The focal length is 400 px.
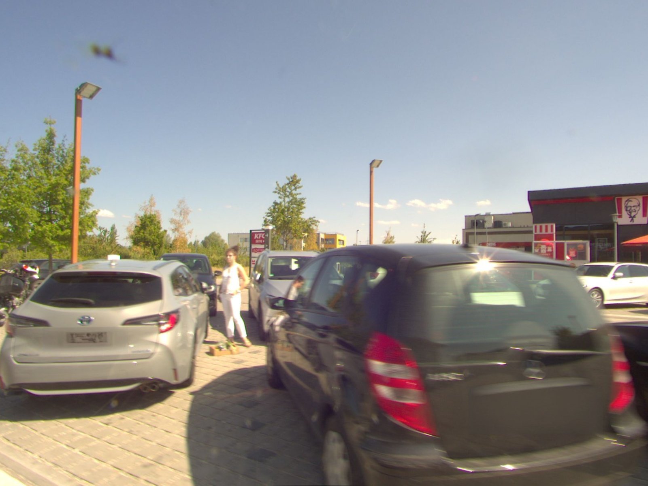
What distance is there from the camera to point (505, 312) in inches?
122

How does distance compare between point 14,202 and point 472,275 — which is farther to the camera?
point 14,202

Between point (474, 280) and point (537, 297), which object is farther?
point (537, 297)

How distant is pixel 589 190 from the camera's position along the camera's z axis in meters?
29.0

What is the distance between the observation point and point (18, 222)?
9.95m

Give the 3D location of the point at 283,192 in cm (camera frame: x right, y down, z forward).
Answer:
(-237, -278, 2311)

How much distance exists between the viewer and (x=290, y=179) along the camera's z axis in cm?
2306

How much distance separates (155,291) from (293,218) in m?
18.1

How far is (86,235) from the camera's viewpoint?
11973 mm

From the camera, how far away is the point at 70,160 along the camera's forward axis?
12121 millimetres

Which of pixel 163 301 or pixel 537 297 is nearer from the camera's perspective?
pixel 537 297

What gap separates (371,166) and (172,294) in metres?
15.8

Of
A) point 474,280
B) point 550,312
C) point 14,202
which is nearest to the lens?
point 474,280

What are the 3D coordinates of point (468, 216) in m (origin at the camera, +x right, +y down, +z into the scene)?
(25.37, -4.37, 70.28)

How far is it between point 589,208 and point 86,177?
3266 cm

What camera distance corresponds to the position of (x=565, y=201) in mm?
30888

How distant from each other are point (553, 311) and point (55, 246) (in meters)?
12.3

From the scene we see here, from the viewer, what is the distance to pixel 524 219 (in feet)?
216

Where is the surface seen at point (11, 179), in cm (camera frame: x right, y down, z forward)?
(-816, -160, 1029)

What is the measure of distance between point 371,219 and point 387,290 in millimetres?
17077

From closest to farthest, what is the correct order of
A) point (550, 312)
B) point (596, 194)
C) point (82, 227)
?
point (550, 312), point (82, 227), point (596, 194)

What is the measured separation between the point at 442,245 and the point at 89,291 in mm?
3381

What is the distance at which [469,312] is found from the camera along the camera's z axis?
140 inches
